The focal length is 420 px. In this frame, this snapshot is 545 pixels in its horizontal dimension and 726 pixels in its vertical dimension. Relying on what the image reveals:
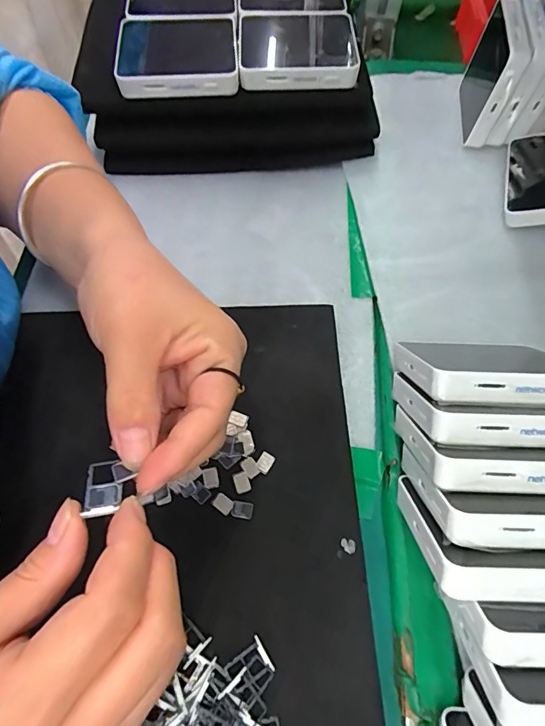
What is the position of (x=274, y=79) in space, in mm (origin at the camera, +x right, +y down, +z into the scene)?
(1, -229, 343)

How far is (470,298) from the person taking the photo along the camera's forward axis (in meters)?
0.336

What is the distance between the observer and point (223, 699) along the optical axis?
0.223m

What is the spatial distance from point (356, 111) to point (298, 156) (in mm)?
62

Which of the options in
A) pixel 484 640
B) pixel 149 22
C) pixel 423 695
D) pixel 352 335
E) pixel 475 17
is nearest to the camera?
pixel 484 640

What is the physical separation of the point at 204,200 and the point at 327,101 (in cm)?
13.3

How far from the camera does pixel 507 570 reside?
18.3 cm

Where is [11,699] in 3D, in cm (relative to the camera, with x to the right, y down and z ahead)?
(-7.2, 9.3, 11.7)

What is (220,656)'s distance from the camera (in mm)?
232

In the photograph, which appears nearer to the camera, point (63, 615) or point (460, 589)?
point (63, 615)

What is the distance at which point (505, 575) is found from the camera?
7.20 inches

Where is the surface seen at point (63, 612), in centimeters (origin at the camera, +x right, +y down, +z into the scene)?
(-6.4, 7.7, 13.1)

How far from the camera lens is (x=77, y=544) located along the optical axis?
16.1cm

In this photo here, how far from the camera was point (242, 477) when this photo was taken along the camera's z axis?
0.896ft

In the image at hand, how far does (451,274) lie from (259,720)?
0.326m

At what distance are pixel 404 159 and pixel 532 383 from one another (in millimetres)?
270

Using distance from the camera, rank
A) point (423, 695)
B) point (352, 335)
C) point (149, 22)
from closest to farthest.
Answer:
point (423, 695) < point (352, 335) < point (149, 22)

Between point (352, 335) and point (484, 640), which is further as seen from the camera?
point (352, 335)

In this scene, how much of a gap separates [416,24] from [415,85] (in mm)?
185

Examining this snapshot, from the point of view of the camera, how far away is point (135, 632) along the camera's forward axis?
0.455 feet

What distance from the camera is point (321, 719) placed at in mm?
224

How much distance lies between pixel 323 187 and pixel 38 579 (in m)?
0.370
